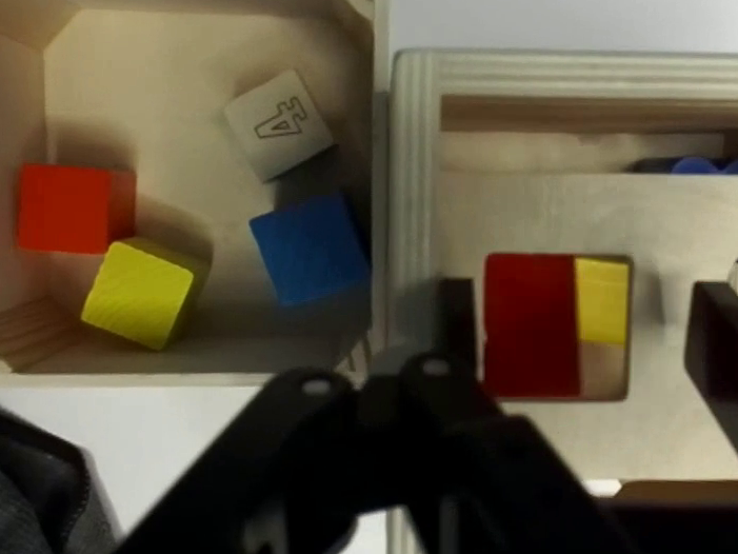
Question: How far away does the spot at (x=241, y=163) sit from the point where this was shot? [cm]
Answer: 30.4

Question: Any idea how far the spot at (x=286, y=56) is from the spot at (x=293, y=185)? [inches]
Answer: 2.0

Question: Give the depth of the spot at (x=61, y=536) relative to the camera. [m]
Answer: 0.303

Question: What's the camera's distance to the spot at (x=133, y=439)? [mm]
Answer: 318

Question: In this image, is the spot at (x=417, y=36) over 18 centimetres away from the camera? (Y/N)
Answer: Y.

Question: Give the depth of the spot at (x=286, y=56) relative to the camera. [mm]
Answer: 298

